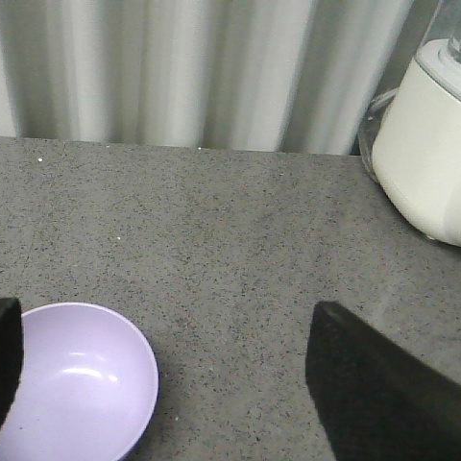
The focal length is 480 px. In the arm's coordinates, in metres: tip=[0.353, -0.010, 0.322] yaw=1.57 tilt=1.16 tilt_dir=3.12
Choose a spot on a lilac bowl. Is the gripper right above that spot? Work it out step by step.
Lilac bowl: at (84, 405)
Where the gripper would land: below the picture
Error right in the picture ≈ -0.046 m
Error up in the picture ≈ 0.095 m
Picture right, in the arm's axes = (cos(yaw), sin(yaw)) = (cos(1.57), sin(1.57)) = (0.001, 1.000)
Picture up, in the arm's axes = (-sin(yaw), cos(yaw)) = (-1.000, 0.001)
Move = error right × picture right + error up × picture up = -0.046 × (0.001, 1.000) + 0.095 × (-1.000, 0.001) = (-0.095, -0.046) m
Target = tip + move = (0.353, -0.010) + (-0.095, -0.046) = (0.258, -0.056) m
Length of the move = √((-0.095)² + (-0.046)²) = 0.106 m
Lined up (within 0.02 m)? 0.106 ≥ 0.02, so no
